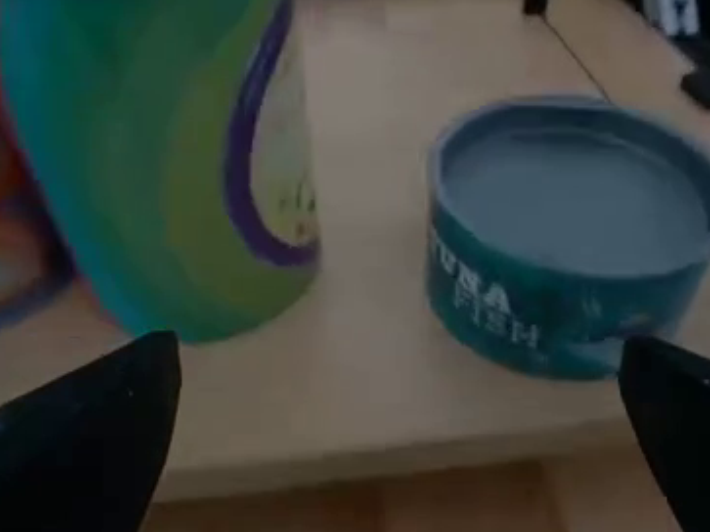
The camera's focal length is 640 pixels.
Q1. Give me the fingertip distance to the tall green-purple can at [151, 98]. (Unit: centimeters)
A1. 6.5 cm

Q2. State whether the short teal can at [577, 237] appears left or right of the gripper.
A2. right

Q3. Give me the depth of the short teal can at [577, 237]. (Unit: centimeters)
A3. 13.2 cm

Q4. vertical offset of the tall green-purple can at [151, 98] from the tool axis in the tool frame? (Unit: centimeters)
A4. up by 4.4 cm

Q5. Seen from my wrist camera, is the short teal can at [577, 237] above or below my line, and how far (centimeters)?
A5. up by 1.5 cm

